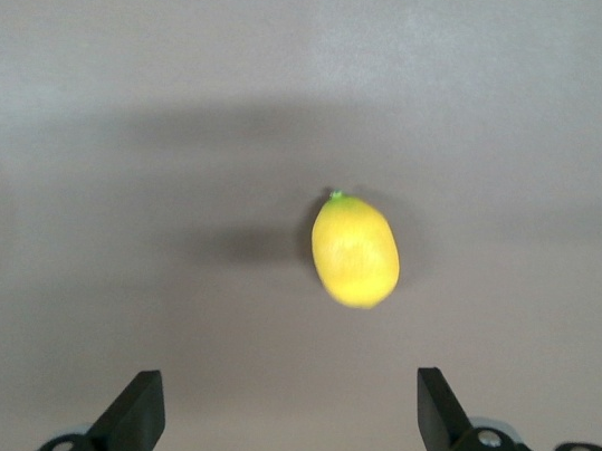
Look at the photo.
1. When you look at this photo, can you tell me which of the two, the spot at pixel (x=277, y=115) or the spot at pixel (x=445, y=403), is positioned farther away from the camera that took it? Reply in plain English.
The spot at pixel (x=277, y=115), by depth.
